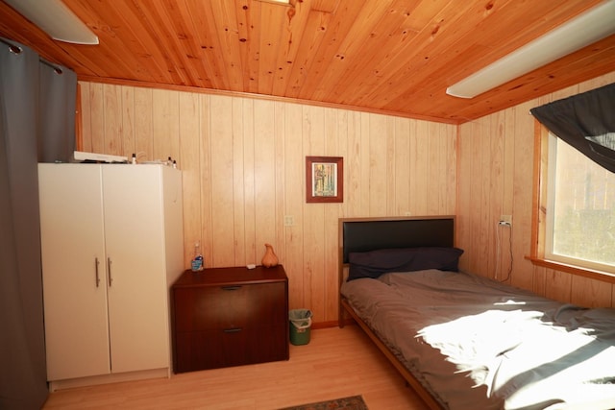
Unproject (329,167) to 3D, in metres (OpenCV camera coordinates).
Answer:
(0.23, -0.40, 2.75)

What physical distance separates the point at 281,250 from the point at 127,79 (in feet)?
6.80

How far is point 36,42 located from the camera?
1.70 metres

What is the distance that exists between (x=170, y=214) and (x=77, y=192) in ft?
2.00

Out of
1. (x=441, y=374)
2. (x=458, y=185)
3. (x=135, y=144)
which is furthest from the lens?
(x=458, y=185)

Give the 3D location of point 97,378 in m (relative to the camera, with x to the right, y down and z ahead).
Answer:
(-1.59, 1.32, 1.95)

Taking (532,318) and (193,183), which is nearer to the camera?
(532,318)

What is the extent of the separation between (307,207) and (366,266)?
844 millimetres

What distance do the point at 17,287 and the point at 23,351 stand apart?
41 cm

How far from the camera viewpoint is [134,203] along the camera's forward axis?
192 centimetres

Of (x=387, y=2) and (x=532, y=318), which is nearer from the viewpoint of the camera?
(x=387, y=2)

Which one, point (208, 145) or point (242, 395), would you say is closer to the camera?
point (242, 395)

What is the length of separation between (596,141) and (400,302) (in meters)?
1.79

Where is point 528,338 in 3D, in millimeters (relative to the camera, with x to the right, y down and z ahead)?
(1215, 733, 1411)

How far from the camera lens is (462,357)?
4.21 feet

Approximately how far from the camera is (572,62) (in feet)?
5.73

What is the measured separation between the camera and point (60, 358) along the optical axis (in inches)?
72.8

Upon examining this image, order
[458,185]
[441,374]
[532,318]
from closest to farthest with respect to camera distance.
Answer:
1. [441,374]
2. [532,318]
3. [458,185]

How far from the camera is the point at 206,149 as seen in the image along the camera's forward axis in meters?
2.46

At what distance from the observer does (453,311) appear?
182 cm

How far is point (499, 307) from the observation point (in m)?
1.86

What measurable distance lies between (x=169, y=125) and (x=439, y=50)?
2.27 m

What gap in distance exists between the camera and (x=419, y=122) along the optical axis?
300 cm
